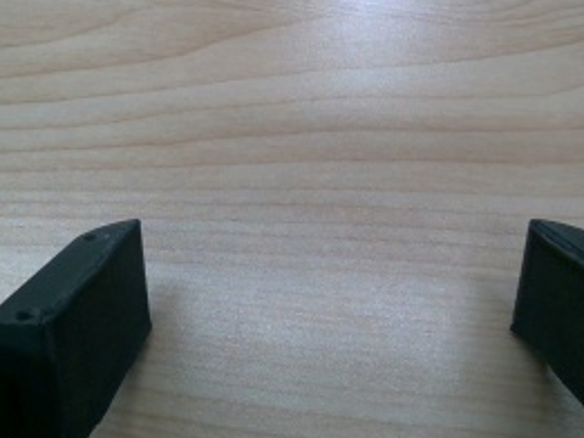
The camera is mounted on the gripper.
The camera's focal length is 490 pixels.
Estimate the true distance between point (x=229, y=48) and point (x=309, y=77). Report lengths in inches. 1.0
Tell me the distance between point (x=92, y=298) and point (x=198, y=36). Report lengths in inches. 3.9
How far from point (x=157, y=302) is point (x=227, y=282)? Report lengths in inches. 0.6
